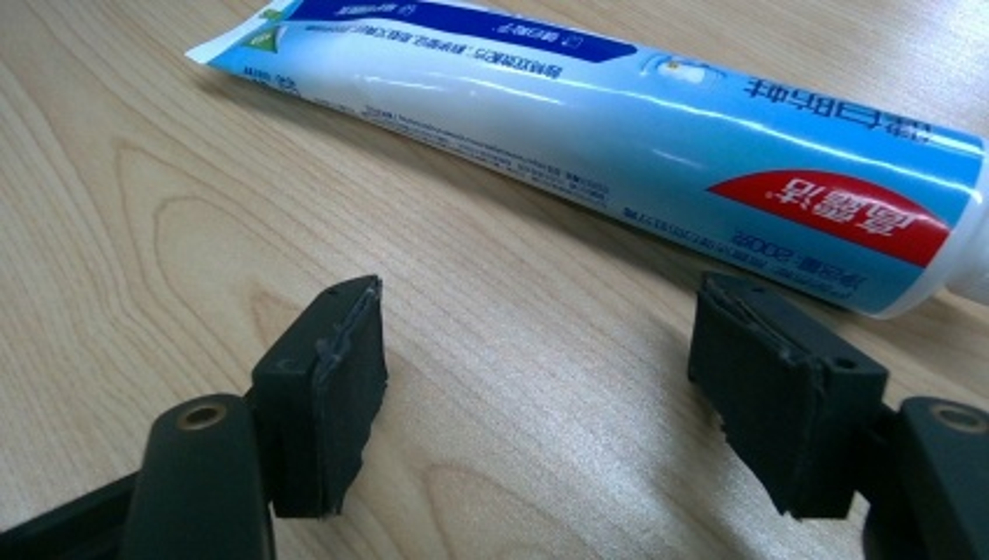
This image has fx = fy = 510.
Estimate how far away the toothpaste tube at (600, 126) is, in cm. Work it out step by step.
Actual size ≈ 3.6 cm
Endpoints: (580, 205), (623, 42)
Apparent size = sqrt((623 - 580)^2 + (205 - 42)^2) = 169 px
Depth = focal length * actual size / apparent size = 510 * 3.6 / 169 = 10.9 cm
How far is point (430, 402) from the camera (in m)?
0.10
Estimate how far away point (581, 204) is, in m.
0.12
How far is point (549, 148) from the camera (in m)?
0.11
